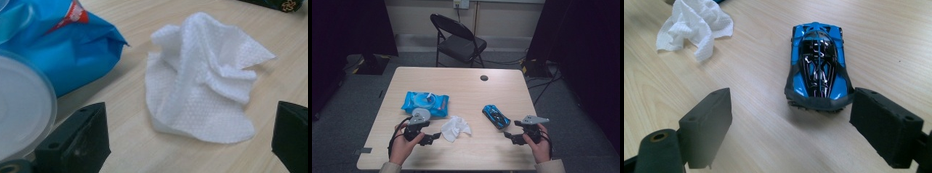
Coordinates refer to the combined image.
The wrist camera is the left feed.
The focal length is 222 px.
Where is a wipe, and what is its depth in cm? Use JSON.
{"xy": [203, 87], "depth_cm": 18.7}
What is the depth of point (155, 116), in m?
0.18
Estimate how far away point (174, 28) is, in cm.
18.6
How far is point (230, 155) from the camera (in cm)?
17.6
